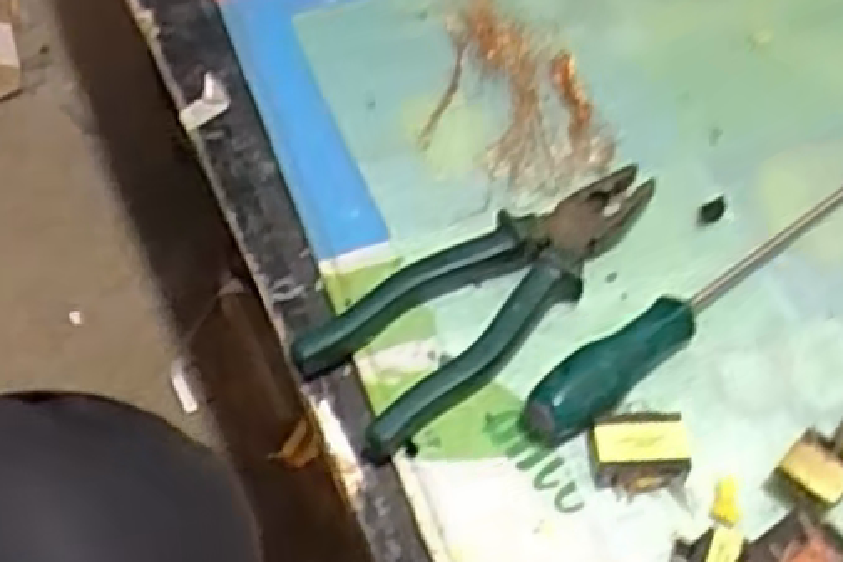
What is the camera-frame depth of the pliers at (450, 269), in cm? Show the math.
Edges: (370, 422), (648, 203)
Real size across the line of sight ≈ 17.1 cm
Apparent size = √((648 − 370)² + (422 − 203)²) = 354 px
Focal length ≈ 1110 px
Distance from the camera = focal length × real size ÷ apparent size = 1110 × 17.1 ÷ 354 = 53.6 cm
